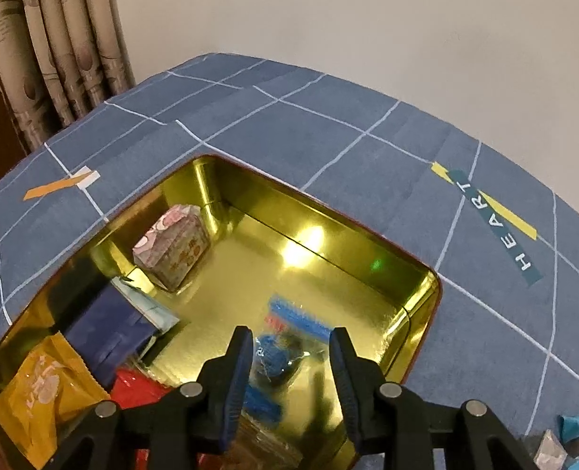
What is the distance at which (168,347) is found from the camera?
153mm

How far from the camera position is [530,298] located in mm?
175

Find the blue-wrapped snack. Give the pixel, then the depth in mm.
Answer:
(280, 352), 154 mm

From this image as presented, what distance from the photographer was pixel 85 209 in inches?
8.60

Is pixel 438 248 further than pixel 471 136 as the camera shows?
No

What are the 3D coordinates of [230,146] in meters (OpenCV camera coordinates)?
(-0.059, -0.089, 0.279)

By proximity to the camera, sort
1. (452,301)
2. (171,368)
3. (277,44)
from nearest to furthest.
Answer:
(171,368), (452,301), (277,44)

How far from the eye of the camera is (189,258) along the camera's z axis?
181 mm

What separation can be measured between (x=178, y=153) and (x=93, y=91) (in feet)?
2.582

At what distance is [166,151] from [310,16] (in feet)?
1.006

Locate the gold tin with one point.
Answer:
(417, 309)

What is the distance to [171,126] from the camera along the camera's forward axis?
0.936 ft

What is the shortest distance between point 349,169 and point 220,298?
0.536ft

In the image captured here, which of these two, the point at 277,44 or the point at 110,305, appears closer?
the point at 110,305

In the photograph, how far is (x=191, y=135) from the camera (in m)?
0.287

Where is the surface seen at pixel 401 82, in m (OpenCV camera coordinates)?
(0.154, -0.215, 0.344)

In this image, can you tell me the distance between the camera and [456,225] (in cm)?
22.0

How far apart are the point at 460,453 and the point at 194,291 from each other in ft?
0.551

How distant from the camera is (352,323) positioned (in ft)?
0.546
